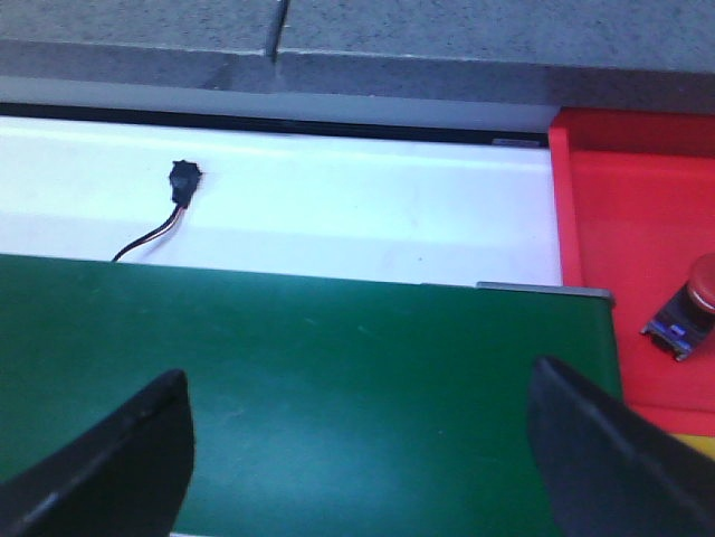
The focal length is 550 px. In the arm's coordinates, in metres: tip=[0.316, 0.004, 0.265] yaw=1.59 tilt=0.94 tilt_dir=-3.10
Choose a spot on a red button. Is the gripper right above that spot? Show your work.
Red button: pixel (701, 284)
Spot straight below the gripper: (382, 527)
Gap right in the picture: about 0.183 m
Gap up in the picture: about 0.120 m
Picture right, in the arm's axes = (cos(yaw), sin(yaw)) = (cos(1.59), sin(1.59)) = (-0.019, 1.000)
Picture up, in the arm's axes = (-sin(yaw), cos(yaw)) = (-1.000, -0.019)
Move = gap right * picture right + gap up * picture up = 0.183 * (-0.019, 1.000) + 0.120 * (-1.000, -0.019) = (-0.123, 0.181) m
Goal = tip + move = (0.316, 0.004) + (-0.123, 0.181) = (0.193, 0.185) m
Distance to move = sqrt((-0.123)^2 + 0.181^2) = 0.219 m
Lined up (within 0.02 m)? 0.219 >= 0.02, so no
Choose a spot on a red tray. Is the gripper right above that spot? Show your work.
Red tray: pixel (634, 172)
Spot straight below the gripper: (382, 527)
Gap right in the picture: about 0.210 m
Gap up in the picture: about 0.261 m
Picture right, in the arm's axes = (cos(yaw), sin(yaw)) = (cos(1.59), sin(1.59)) = (-0.019, 1.000)
Picture up, in the arm's axes = (-sin(yaw), cos(yaw)) = (-1.000, -0.019)
Move = gap right * picture right + gap up * picture up = 0.210 * (-0.019, 1.000) + 0.261 * (-1.000, -0.019) = (-0.265, 0.205) m
Goal = tip + move = (0.316, 0.004) + (-0.265, 0.205) = (0.051, 0.209) m
Distance to move = sqrt((-0.265)^2 + 0.205^2) = 0.335 m
Lined up (within 0.02 m)? 0.335 >= 0.02, so no
